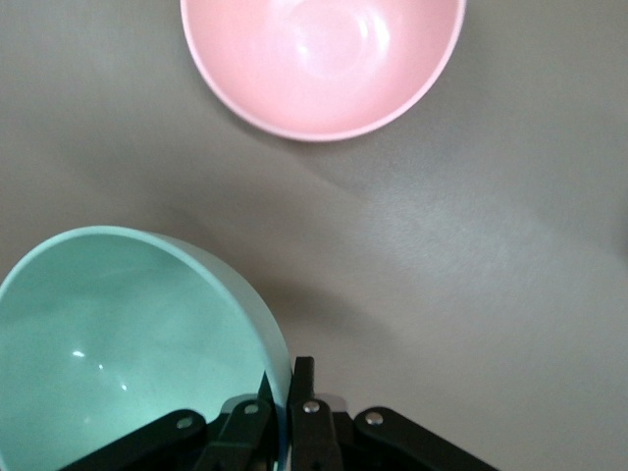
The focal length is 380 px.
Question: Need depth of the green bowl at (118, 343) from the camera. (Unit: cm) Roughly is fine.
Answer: 18cm

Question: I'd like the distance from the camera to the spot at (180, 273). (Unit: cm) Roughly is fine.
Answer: 18cm

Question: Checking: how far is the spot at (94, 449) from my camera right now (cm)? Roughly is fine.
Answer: 17cm

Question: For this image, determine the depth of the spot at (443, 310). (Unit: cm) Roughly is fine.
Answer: 24cm

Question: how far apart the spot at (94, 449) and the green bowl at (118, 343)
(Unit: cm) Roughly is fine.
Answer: 5cm

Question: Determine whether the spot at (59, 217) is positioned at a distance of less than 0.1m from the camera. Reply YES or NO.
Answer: NO

